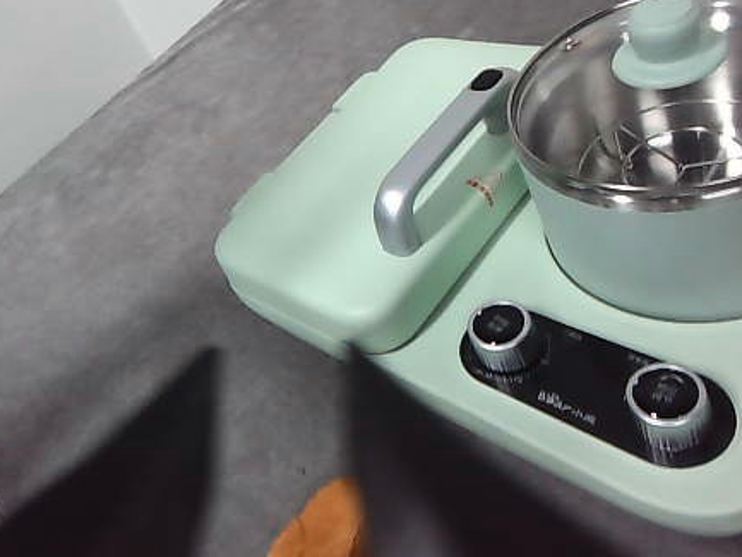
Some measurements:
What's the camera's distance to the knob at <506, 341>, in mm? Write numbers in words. Three hundred ninety-three millimetres
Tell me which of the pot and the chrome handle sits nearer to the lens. The pot
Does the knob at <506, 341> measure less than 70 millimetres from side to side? Yep
